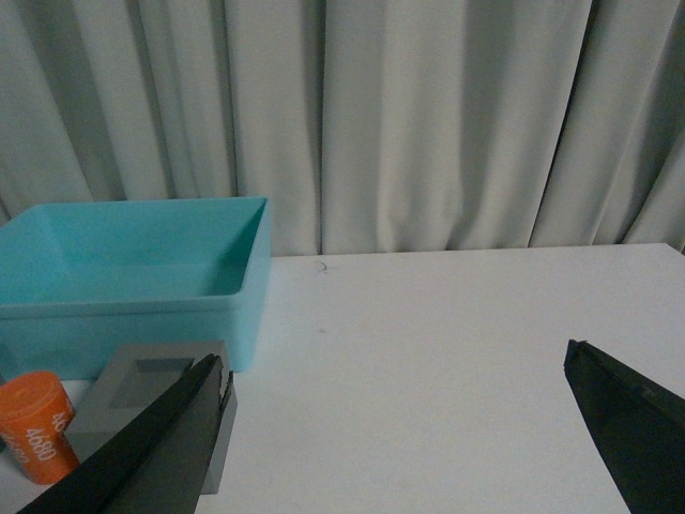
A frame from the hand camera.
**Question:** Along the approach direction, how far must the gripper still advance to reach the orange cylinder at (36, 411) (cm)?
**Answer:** 13.6

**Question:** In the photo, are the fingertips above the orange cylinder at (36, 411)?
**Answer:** yes

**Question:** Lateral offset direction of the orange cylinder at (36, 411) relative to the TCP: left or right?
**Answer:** left

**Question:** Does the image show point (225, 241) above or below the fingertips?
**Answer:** above

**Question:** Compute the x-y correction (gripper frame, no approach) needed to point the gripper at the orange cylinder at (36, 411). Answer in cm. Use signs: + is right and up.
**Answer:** -23.2, -17.9

